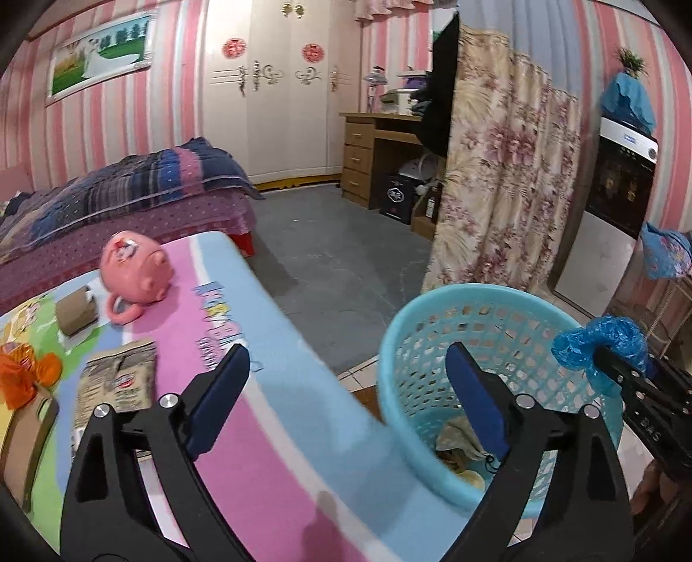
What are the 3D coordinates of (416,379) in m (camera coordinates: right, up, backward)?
(0.085, -0.125, -0.297)

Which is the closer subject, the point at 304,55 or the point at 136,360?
the point at 136,360

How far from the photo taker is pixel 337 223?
1744 millimetres

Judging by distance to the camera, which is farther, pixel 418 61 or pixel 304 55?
pixel 304 55

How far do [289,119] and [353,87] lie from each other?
791 millimetres

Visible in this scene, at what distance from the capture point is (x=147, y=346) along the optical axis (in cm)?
18.1

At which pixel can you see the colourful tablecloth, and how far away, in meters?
(268, 415), 0.162 meters

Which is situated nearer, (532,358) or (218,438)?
(218,438)

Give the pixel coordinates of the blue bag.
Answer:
(600, 339)

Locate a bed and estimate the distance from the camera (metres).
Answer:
(129,195), 0.705 metres

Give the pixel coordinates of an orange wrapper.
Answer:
(25, 375)

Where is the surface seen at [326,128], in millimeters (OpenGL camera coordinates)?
(-195, 1457, -2367)

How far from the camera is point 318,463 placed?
13.5 centimetres

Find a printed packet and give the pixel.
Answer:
[116,381]

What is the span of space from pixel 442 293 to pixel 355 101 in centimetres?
278.9

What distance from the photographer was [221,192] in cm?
88.5

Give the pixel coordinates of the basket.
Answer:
[427,303]

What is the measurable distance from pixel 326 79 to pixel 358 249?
6.204 feet

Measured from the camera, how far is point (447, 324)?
0.940ft

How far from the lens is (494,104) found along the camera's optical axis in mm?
458

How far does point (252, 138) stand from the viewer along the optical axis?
204.2cm

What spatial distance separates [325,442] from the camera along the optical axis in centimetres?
14.9

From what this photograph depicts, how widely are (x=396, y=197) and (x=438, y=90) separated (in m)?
0.85
